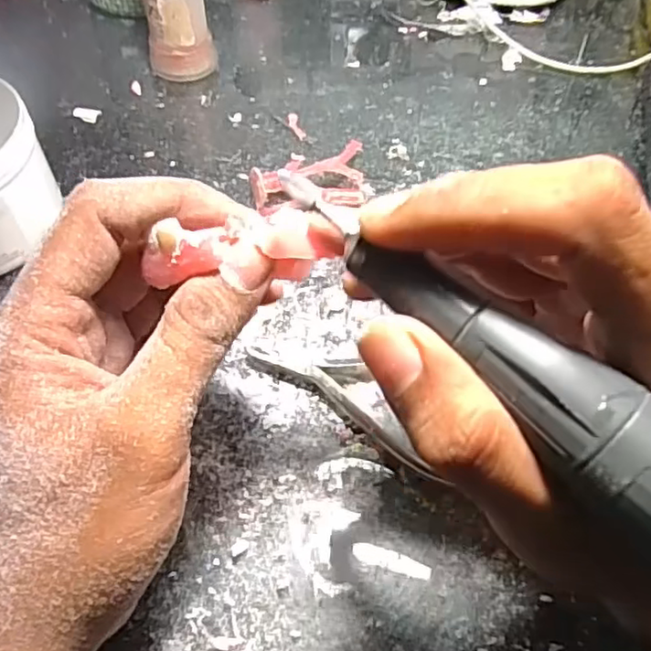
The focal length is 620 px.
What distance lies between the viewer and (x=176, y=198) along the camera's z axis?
0.586 ft

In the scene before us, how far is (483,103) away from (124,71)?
23.8 centimetres

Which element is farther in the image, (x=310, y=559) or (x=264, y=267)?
(x=310, y=559)

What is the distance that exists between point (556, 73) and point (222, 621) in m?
0.397

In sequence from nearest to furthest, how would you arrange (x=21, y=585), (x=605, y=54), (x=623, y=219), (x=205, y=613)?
(x=623, y=219) < (x=21, y=585) < (x=205, y=613) < (x=605, y=54)

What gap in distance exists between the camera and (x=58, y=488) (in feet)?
0.505

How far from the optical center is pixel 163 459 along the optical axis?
16.0 cm

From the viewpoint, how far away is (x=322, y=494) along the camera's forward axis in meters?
0.250

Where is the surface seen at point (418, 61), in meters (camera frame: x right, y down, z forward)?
(0.063, -0.180, 0.436)

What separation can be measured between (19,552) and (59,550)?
10 millimetres

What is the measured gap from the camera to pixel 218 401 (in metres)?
0.274

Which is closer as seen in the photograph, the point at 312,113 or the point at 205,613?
the point at 205,613

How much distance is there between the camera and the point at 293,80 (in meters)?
0.422

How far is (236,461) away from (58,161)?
0.212 meters

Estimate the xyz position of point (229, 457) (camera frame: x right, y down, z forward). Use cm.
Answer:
(-4.0, 5.6, 25.9)

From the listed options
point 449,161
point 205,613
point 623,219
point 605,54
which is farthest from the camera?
point 605,54

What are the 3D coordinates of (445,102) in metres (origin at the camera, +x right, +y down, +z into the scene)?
(0.078, -0.143, 0.411)

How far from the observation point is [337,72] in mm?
427

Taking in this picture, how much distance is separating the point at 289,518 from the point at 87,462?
108 millimetres

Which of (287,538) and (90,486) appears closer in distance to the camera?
(90,486)

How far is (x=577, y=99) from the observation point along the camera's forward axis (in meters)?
0.415

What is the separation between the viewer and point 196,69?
415mm

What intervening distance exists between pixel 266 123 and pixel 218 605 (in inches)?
11.13
